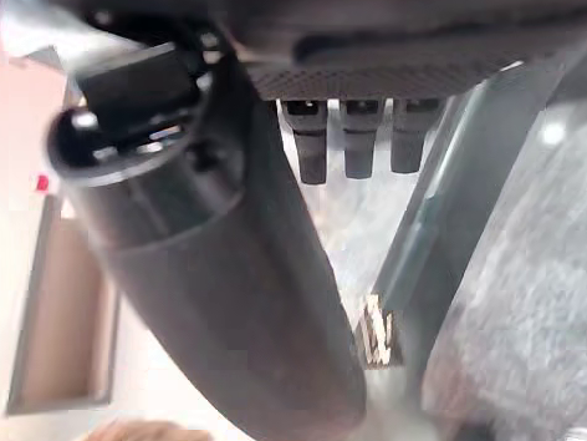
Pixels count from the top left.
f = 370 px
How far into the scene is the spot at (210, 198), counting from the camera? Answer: The spot at (210, 198) sits about 5.9 cm away.
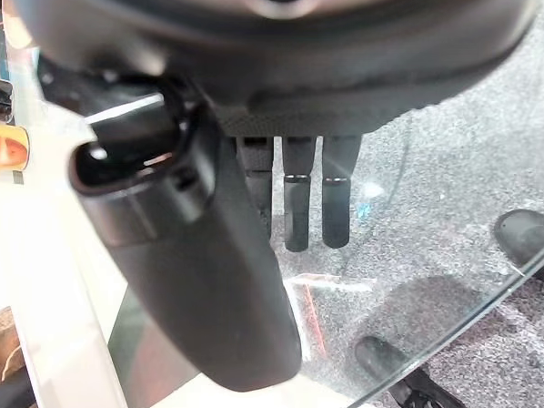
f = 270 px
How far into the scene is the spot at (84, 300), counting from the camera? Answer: The spot at (84, 300) sits about 31.2 cm away.
